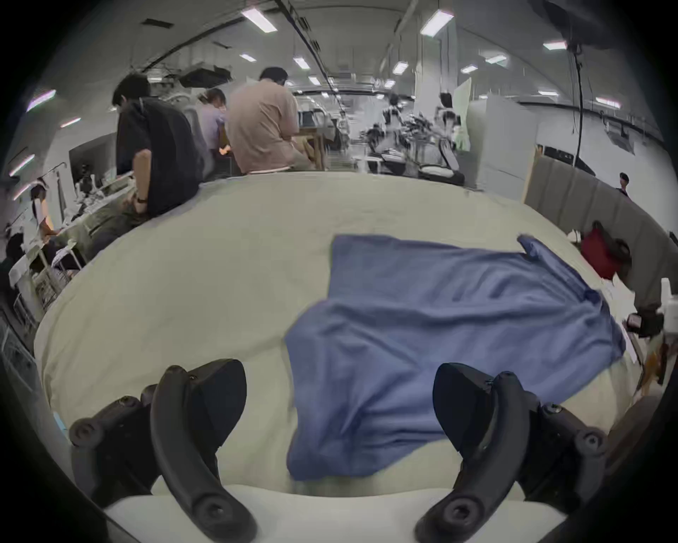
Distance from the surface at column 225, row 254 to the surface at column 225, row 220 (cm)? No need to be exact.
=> 18 centimeters
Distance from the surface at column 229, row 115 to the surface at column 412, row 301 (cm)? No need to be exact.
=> 148 centimeters
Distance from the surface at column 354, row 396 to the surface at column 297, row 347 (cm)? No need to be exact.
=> 7 centimeters
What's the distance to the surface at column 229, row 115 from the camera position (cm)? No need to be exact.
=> 91 centimeters
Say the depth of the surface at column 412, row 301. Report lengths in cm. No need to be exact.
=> 23 centimeters
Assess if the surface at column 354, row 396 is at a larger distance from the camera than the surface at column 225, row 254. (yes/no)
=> No
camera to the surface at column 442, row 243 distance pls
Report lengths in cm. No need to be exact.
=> 34 centimeters
